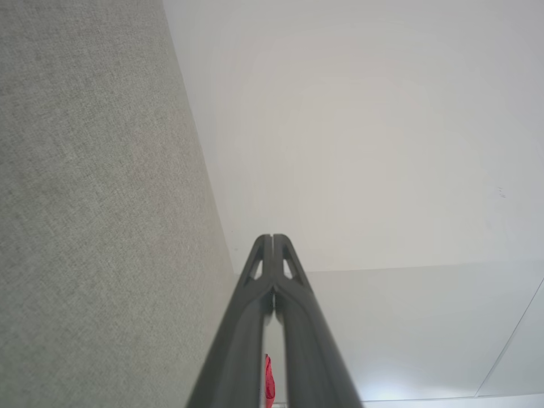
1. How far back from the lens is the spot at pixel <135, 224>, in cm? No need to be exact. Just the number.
22
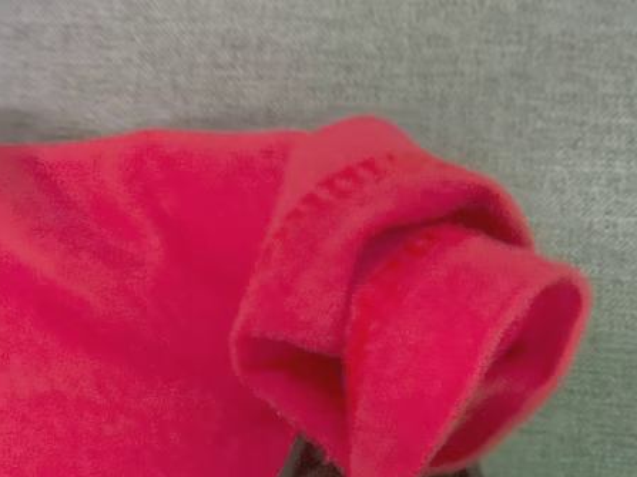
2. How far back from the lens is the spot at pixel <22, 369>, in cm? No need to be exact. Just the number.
13
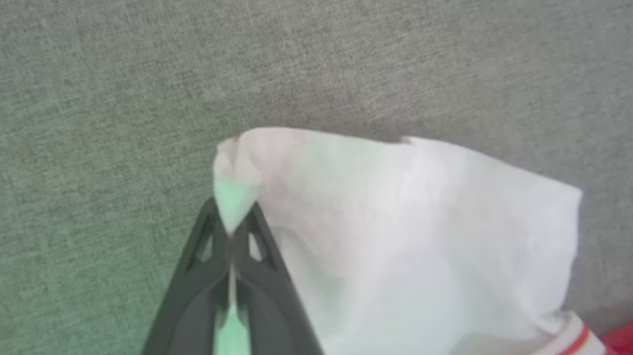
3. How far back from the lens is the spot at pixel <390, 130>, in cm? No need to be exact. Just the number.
13
